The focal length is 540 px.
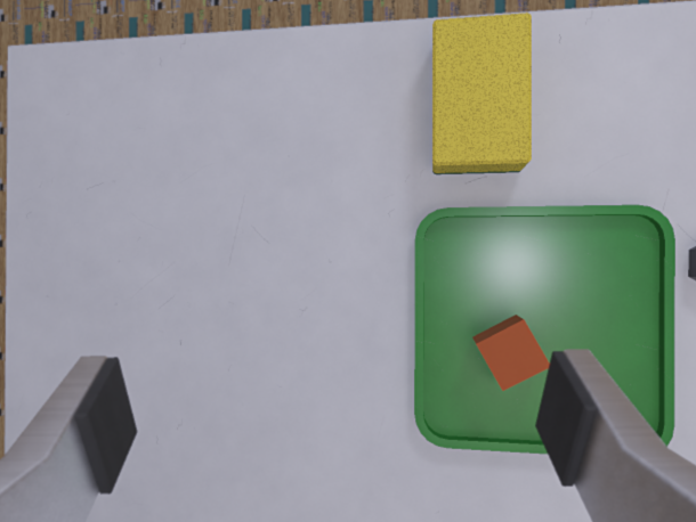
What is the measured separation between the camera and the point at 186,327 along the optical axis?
16.64 inches

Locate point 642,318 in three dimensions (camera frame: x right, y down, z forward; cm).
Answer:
(20.1, 3.9, 36.8)

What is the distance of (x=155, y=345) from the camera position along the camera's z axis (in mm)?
427

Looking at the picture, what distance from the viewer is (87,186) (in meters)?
0.437

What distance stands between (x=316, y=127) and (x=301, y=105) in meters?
0.021

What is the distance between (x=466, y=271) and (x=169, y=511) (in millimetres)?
300

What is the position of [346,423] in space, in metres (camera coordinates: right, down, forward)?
(-0.001, 0.122, 0.402)

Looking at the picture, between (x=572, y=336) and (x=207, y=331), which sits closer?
(x=572, y=336)

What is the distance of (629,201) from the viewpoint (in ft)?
1.222

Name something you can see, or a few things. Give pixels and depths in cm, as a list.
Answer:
- tray [564, 301]: 37.6 cm
- cube [511, 351]: 34.8 cm
- sponge [482, 94]: 34.9 cm

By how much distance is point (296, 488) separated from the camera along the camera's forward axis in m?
0.408

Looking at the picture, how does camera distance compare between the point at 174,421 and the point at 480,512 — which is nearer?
the point at 480,512

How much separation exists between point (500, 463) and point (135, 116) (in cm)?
38.7

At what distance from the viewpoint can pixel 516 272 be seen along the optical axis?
0.381 metres

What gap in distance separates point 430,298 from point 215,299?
6.58 inches

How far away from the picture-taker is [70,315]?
0.439 m

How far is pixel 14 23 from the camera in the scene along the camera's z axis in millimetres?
1413
